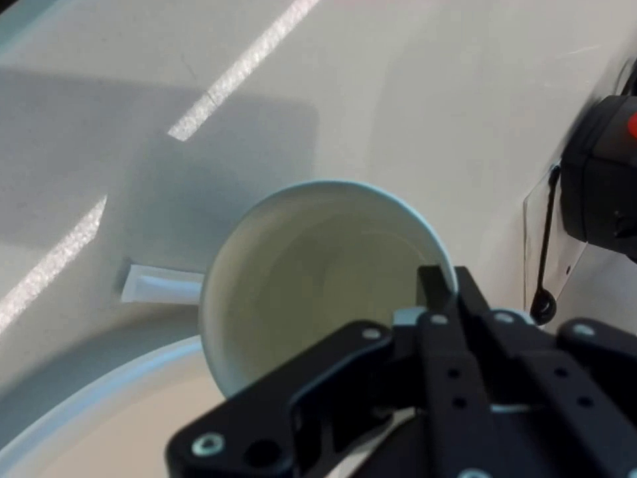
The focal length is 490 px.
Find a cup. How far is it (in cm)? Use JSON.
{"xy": [324, 253], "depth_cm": 19.7}
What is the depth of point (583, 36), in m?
0.45
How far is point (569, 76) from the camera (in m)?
0.45
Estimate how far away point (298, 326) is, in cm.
20.0
